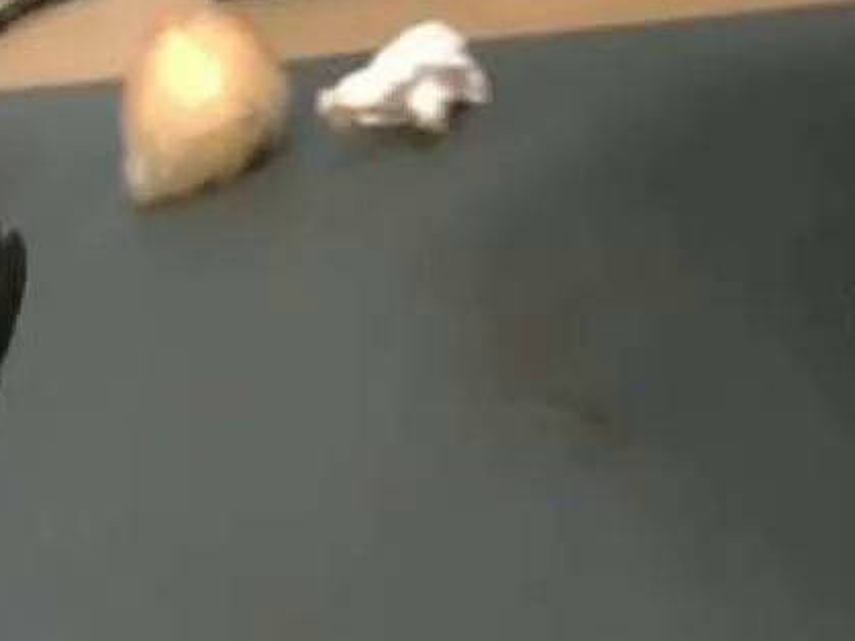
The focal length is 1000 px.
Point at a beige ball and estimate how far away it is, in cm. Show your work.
Pixel: (205, 105)
Edges: (123, 121), (283, 81)
Size in the image = sqrt((283 - 123)^2 + (121 - 81)^2) = 165 px
True size ≈ 7.9 cm
Distance = focal length * true size / size in the image = 1000 * 7.9 / 165 = 47.9 cm
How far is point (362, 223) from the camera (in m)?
0.425
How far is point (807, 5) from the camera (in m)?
0.493
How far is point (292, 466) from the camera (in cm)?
31.4
